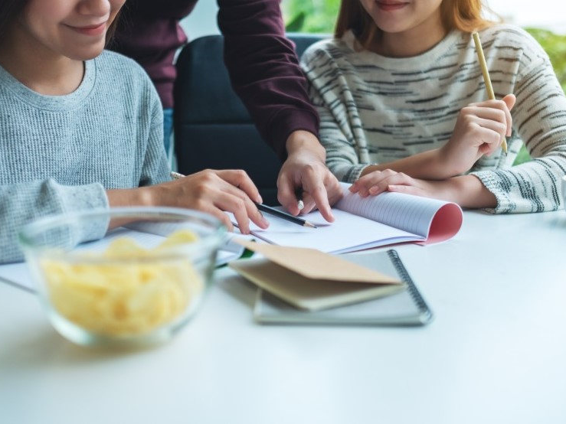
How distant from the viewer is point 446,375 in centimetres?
48

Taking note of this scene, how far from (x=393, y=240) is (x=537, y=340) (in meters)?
0.30

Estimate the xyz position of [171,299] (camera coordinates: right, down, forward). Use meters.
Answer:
(-0.08, 0.07, 0.46)

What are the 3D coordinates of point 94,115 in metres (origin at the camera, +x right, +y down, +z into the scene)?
(-0.34, -0.18, 1.13)

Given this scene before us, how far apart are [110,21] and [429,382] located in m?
0.84

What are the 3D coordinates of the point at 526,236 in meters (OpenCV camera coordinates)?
(0.35, 0.04, 0.89)

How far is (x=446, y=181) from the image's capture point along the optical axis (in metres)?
1.12

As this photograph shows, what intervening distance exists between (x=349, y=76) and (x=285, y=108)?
256 millimetres

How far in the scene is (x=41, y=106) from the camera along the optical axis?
103 centimetres

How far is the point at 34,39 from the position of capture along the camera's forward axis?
102 cm

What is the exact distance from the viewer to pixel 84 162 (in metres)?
1.11

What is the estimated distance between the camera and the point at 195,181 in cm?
89

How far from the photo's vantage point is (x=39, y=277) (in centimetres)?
46

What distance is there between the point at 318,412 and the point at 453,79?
1.14 metres

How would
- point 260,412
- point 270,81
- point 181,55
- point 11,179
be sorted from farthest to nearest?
1. point 181,55
2. point 270,81
3. point 11,179
4. point 260,412

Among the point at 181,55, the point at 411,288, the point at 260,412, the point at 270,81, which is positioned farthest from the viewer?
the point at 181,55

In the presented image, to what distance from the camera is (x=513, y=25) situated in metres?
1.45

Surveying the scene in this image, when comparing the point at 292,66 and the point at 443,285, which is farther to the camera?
the point at 292,66

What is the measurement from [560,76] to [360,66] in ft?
5.12

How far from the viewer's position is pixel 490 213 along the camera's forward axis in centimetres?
105

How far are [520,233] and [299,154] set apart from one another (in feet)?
1.35

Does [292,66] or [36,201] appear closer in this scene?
[36,201]

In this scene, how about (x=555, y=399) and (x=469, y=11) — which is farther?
(x=469, y=11)
